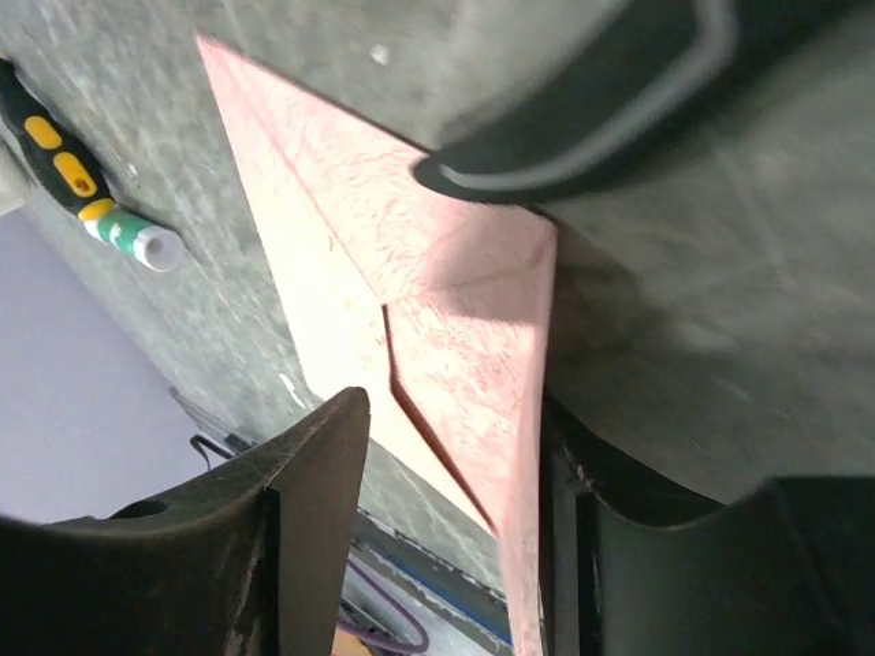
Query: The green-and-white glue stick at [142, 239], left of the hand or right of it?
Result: Confirmed: left.
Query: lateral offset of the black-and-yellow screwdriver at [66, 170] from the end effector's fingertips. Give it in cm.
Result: 18.7 centimetres left, roughly.
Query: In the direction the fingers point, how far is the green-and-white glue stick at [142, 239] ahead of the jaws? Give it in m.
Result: Close to 0.122 metres.
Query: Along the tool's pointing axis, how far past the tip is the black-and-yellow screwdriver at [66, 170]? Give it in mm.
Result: Approx. 154 millimetres.
